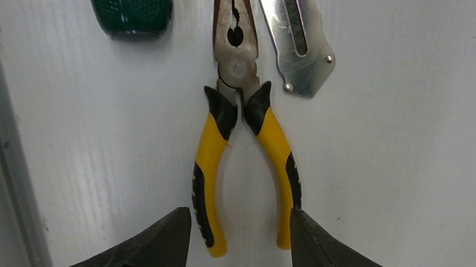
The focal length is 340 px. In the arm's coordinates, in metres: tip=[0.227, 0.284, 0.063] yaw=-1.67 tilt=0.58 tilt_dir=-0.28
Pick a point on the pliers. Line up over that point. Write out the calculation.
Pliers: at (235, 36)
Where the gripper would land: (232, 181)
Error right in the image ≈ 0.001 m
Error up in the image ≈ 0.078 m
Image right, in the arm's axes = (cos(yaw), sin(yaw)) = (cos(-1.67), sin(-1.67)) = (-0.099, -0.995)
Image up, in the arm's axes = (-sin(yaw), cos(yaw)) = (0.995, -0.099)
Move = error right × image right + error up × image up = 0.001 × (-0.099, -0.995) + 0.078 × (0.995, -0.099) = (0.078, -0.009) m
Goal = tip + move = (0.227, 0.284) + (0.078, -0.009) = (0.305, 0.275) m
Distance to move = √(0.078² + (-0.009)²) = 0.079 m
Already lined up (within 0.02 m)? 0.079 ≥ 0.02, so no
